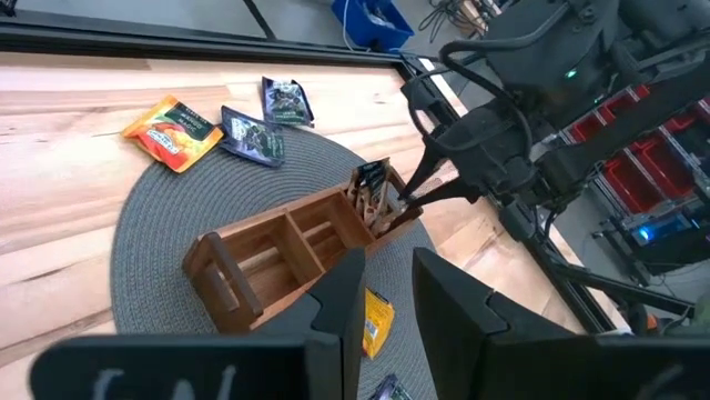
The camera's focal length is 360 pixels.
forward gap from fingertips along the gripper's pointing direction to the orange-and-yellow tea sachet = 25.1 cm
wrist-cam end effector alignment to the orange-and-yellow tea sachet = 19.1 cm to the left, 0.2 cm up
